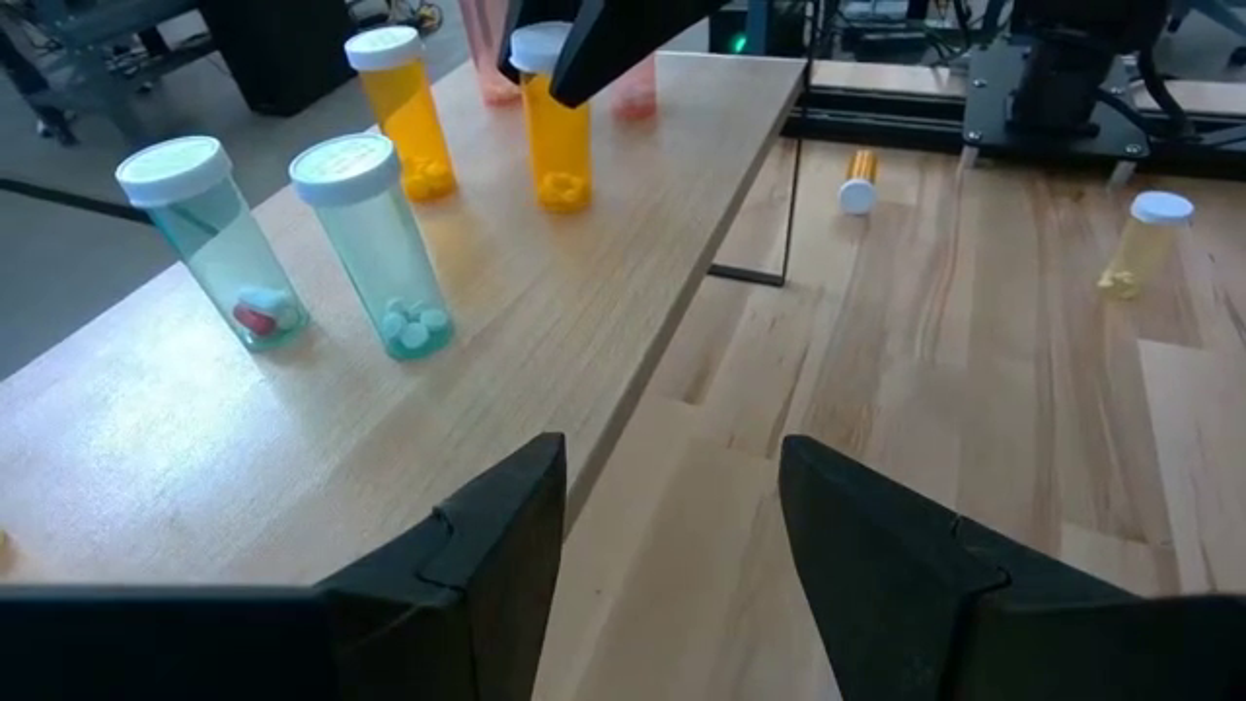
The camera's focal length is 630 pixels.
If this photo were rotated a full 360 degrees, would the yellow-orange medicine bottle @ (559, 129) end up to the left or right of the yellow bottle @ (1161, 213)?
left
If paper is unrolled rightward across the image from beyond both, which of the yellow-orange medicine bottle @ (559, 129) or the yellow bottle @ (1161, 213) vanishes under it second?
the yellow bottle
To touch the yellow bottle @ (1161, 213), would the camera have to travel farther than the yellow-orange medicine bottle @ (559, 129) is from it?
yes
